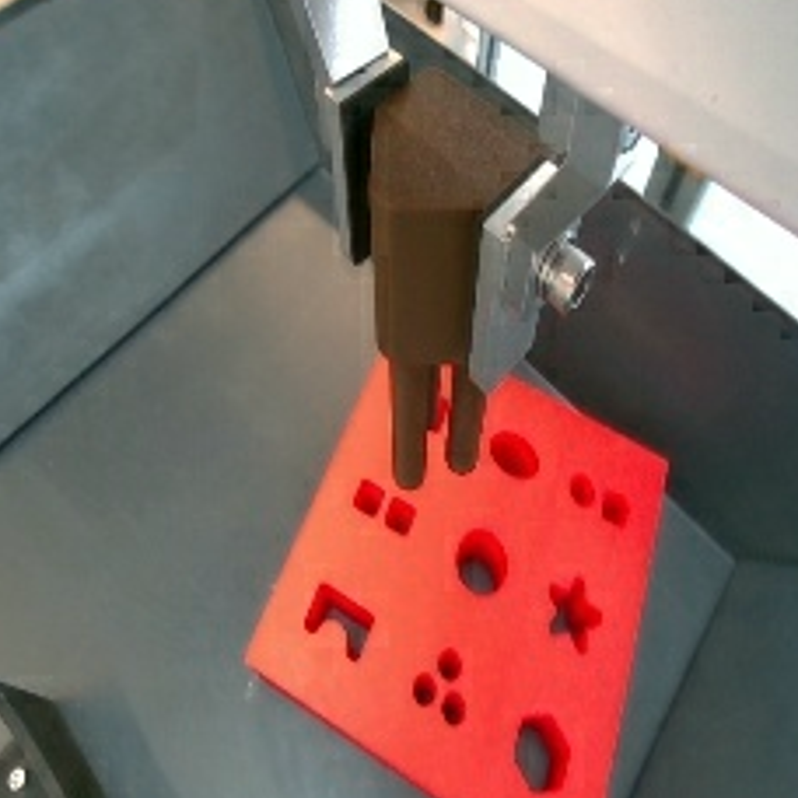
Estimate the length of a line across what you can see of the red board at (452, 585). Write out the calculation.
Real span ≈ 23.0 cm
Edges: (305, 520), (628, 664)
Span in pixels = √((628 − 305)² + (664 − 520)²) = 354 px
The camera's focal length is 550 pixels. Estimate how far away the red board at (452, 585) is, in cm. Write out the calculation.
Distance from the camera = focal length × real span / span in pixels = 550 × 23.0 / 354 = 35.7 cm
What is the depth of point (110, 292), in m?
0.489
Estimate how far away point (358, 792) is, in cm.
36.8
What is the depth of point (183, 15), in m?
0.510
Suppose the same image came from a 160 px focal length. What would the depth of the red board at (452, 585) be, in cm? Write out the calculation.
Distance from the camera = focal length × real span / span in pixels = 160 × 23.0 / 354 = 10.4 cm
